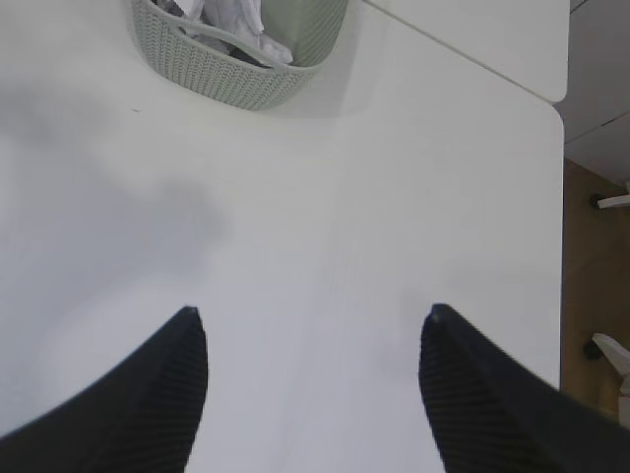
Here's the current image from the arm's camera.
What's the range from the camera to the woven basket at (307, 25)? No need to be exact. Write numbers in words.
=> Forty-six centimetres
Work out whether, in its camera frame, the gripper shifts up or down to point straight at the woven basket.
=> Up
